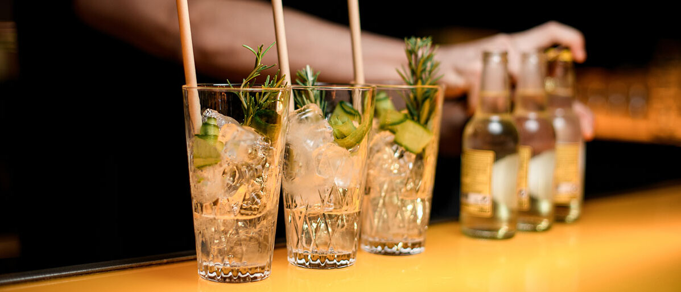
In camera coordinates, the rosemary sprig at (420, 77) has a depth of 86.5 cm.
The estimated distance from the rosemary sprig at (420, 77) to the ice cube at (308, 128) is 14.9 cm.
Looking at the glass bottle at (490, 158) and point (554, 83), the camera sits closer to the glass bottle at (490, 158).
